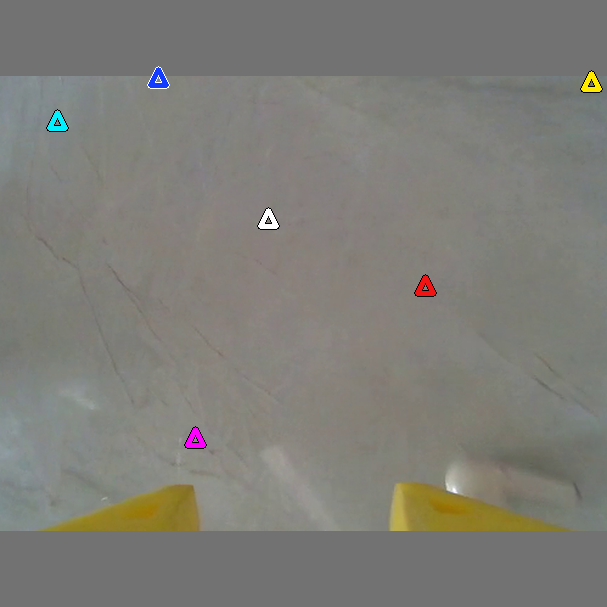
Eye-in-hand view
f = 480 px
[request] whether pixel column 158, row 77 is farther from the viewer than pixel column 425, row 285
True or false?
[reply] true
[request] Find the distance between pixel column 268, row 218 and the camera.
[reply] 15.9 centimetres
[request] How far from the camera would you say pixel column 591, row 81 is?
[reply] 12.5 centimetres
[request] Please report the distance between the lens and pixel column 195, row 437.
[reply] 17.1 centimetres
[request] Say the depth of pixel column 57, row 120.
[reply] 19.4 centimetres
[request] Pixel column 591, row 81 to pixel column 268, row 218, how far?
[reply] 9.5 centimetres
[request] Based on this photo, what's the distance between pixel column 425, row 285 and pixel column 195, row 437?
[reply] 9.7 centimetres
